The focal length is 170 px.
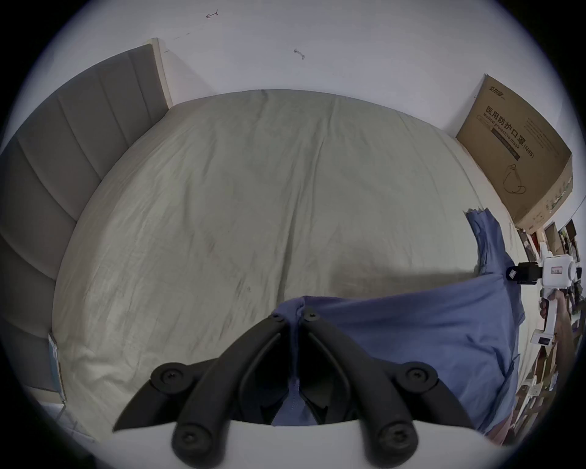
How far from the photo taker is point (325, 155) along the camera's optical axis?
11.58 inches

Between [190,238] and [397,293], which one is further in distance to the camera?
[190,238]

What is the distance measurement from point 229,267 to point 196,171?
0.194 m

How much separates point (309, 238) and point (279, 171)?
0.127 m

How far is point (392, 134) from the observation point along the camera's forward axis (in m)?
0.386

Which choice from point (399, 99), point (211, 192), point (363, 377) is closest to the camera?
point (363, 377)

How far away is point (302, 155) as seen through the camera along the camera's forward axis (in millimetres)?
290

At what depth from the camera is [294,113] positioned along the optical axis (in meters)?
0.394

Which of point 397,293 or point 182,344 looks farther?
point 397,293

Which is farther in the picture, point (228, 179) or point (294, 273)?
point (228, 179)

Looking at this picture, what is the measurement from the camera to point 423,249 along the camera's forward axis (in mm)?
209

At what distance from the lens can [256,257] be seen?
191 mm

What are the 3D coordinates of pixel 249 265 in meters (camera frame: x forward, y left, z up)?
(0.186, 0.049, -0.034)

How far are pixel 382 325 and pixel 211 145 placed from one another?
0.412 meters

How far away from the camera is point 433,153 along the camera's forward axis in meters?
0.377

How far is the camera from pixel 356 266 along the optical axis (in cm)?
19.3

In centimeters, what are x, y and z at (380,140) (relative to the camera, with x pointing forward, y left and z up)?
(35.3, -21.5, 23.4)

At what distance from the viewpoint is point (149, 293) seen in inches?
6.20

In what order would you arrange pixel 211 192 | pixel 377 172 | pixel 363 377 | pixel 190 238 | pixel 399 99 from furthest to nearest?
pixel 399 99 > pixel 377 172 > pixel 211 192 > pixel 190 238 > pixel 363 377

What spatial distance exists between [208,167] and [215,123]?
203mm

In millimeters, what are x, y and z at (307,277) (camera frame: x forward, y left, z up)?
(184, -15, -45)

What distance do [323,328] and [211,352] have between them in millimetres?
134

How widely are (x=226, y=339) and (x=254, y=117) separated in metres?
0.470
